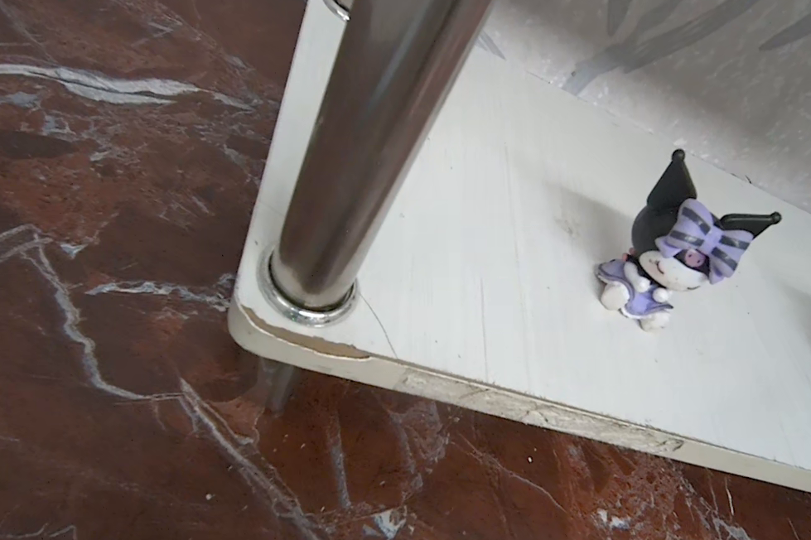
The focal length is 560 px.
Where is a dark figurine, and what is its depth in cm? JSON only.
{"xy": [691, 248], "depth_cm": 20.3}
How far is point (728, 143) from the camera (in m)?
0.558
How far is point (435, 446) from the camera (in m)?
0.241
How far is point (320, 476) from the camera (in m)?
0.212
